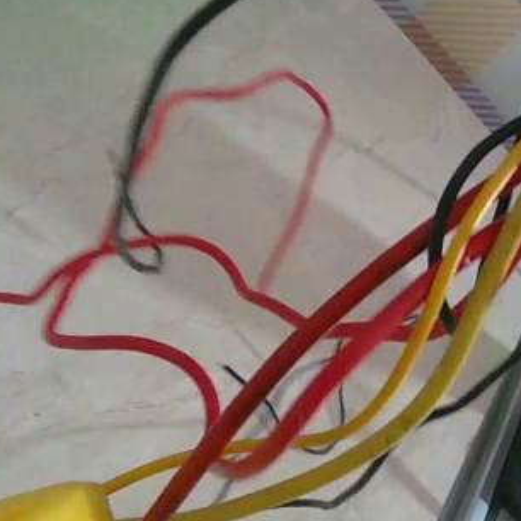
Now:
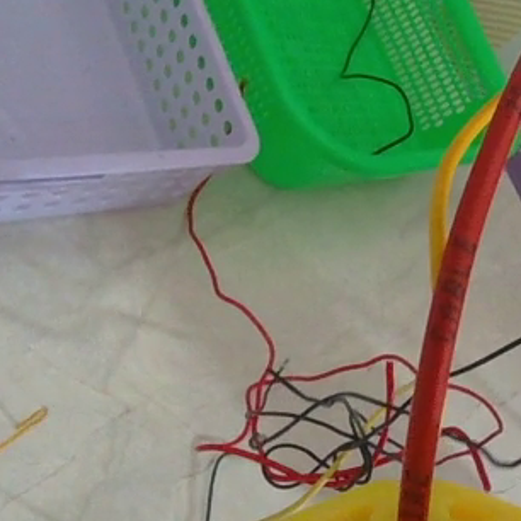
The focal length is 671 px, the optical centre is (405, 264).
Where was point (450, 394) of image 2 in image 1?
[301, 143]
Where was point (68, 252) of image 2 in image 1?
out of view
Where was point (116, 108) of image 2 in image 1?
out of view
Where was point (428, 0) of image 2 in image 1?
out of view
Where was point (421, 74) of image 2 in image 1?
out of view
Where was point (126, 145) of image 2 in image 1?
out of view
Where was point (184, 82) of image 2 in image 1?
out of view
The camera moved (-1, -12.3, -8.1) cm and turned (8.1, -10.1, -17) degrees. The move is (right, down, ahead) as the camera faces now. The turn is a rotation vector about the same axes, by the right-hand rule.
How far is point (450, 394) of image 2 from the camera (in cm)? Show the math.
In image 1: (301, 143)
Lens distortion: small
Corrected for the turn = (301, 143) rotated by (-8.1, 10.1, 17) degrees = (444, 231)
Shift in y = 231 - 394 = -163 px
Pixels from centre = 231 - 264 = -33 px
Depth = (focal length × move down - pixels from centre × move ahead) / shift = (671 × (-12.3) - (-33) × (-8.1)) / (-163) = (-8253.3 - 267.3) / (-163) = -8520.6 / (-163) = 52.3 cm
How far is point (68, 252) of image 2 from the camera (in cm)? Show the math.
In image 1: out of view, so can't triangulate
Depth ≈ 36.3 cm
